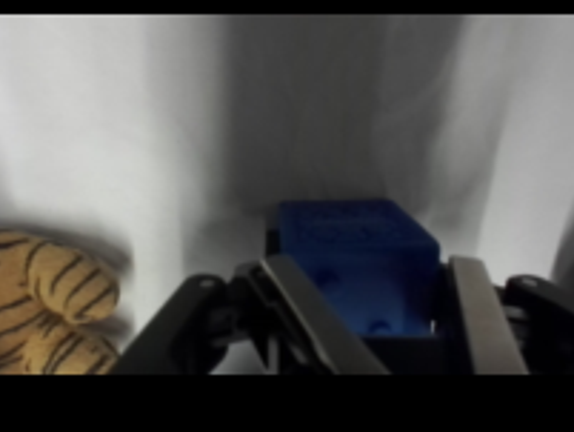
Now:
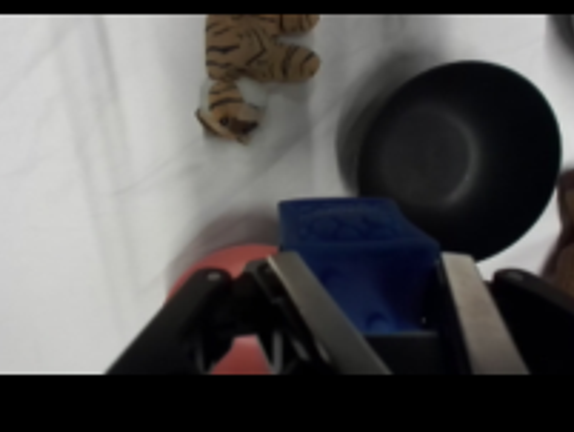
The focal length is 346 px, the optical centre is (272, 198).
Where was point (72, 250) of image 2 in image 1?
out of view
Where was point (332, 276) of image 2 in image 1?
moved
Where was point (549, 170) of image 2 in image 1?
out of view
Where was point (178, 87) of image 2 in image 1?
out of view
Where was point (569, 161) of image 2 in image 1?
out of view
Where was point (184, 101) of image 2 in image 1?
out of view
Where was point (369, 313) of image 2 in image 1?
moved
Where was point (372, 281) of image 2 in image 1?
moved
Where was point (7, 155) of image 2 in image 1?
out of view
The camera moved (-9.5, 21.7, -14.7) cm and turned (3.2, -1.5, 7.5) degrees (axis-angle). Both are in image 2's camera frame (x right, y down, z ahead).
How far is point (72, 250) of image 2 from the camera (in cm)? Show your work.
In image 1: out of view, so can't triangulate
Estimated depth ≈ 35.6 cm
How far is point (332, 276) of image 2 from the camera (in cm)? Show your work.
In image 1: it moved, so can't triangulate
Estimated depth ≈ 12.1 cm
